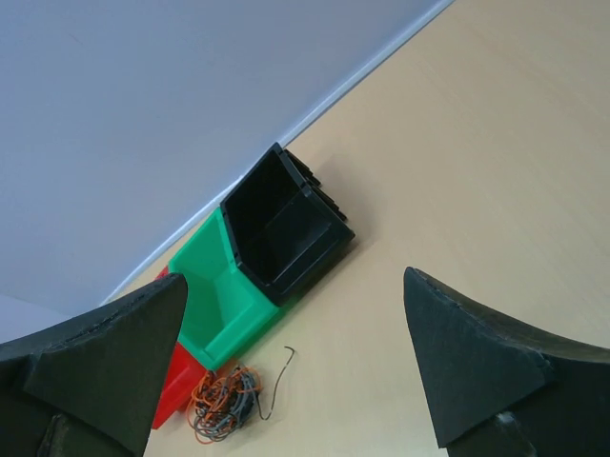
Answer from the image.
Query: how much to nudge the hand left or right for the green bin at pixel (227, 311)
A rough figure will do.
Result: Left by 106mm
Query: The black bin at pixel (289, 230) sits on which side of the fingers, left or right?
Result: Left
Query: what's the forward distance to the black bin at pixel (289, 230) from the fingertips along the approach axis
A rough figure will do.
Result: 252mm
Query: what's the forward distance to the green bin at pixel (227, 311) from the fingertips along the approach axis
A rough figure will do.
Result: 173mm
